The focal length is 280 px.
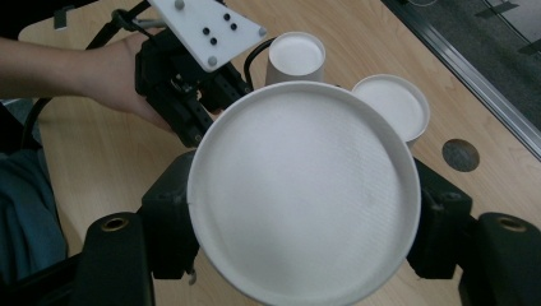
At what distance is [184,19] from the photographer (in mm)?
167

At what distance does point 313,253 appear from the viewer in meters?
0.07

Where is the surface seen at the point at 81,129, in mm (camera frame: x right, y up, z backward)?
(-280, 34, -407)

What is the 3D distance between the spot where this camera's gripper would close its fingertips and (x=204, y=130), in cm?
13.1

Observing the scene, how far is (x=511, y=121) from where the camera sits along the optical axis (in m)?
1.05

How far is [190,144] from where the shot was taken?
22.3 cm

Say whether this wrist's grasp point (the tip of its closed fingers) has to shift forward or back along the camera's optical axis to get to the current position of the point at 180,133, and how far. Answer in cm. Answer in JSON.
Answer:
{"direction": "forward", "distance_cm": 11.0}

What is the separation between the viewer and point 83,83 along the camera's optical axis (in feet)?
0.81

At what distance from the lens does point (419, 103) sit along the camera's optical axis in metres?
0.38

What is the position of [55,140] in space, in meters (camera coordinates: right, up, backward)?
(-0.313, 0.017, -0.401)

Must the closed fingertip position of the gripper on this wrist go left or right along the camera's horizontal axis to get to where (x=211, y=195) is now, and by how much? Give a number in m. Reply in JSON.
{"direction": "left", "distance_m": 0.025}

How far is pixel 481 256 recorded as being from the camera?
0.06m

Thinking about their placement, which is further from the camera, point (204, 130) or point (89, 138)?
point (89, 138)

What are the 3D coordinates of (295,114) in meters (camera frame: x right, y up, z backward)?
(0.007, 0.011, -0.076)

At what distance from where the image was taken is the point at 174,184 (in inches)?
2.90

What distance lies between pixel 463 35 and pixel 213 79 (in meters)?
1.45

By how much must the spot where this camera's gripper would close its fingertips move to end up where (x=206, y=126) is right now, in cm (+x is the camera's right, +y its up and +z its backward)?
(-6.1, 2.7, -11.2)

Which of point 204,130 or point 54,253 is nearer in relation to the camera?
point 204,130

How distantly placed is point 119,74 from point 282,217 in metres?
0.23

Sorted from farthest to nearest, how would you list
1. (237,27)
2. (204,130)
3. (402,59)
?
(402,59), (204,130), (237,27)

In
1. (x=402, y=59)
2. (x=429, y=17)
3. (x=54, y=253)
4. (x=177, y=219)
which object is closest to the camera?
(x=177, y=219)

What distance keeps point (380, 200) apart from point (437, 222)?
0.046ft

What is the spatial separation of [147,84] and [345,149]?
0.603ft

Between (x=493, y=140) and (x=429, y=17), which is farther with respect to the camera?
(x=429, y=17)

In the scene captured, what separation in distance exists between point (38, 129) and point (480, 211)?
63.6 cm

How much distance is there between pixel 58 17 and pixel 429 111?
63.6 cm

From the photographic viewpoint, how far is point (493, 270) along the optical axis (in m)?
0.06
